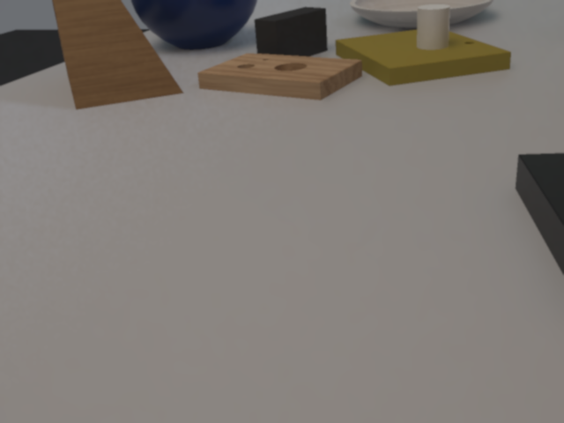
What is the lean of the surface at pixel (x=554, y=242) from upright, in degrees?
0
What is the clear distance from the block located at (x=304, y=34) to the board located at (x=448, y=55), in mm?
16
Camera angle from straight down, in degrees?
65
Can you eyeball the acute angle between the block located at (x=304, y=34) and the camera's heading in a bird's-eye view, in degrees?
44
